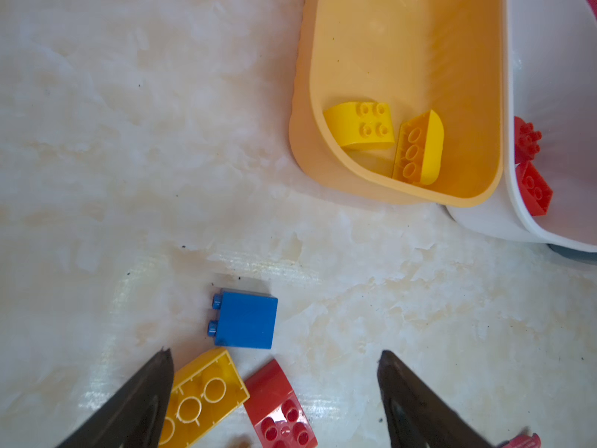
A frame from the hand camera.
Relative to the gripper, how far over to the left or right is the yellow bin @ (415, 55) (centimeters)? No need to be exact. 15 cm to the right
Relative to the gripper, how far over to the left or right is the yellow lego brick @ (209, 391) (centimeters)? No need to be exact. 4 cm to the left
Relative to the gripper, how far over to the left or right is the small glossy blue plastic brick @ (244, 327) (centimeters)? No need to be exact. 2 cm to the left
Relative to the gripper, how far over to the left or right is the white bin @ (557, 58) (centimeters)? No need to be exact. 32 cm to the right
